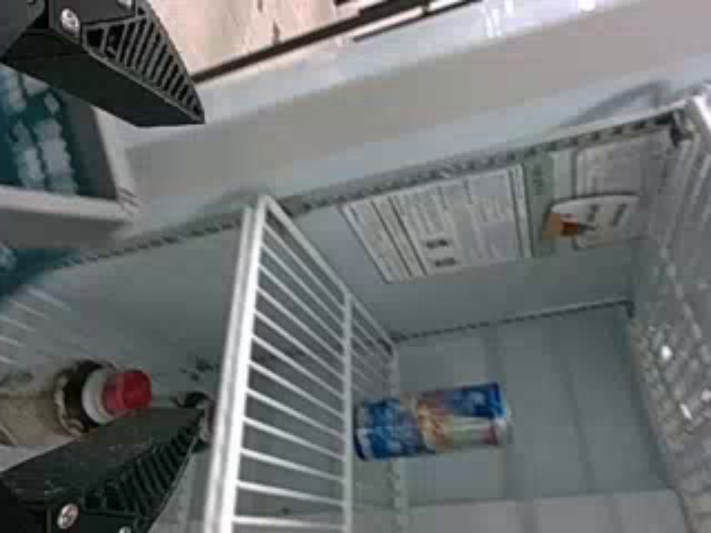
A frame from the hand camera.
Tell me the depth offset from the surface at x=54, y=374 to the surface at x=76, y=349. 12.1 cm
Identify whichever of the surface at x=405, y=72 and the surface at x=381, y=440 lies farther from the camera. the surface at x=381, y=440
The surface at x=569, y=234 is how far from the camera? 40.5 cm
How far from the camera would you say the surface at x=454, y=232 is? 41.1 cm
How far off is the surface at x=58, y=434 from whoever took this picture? 39.4 cm
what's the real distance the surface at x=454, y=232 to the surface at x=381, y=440 18.7 cm
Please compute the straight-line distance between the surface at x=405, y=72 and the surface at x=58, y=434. 37.9 cm
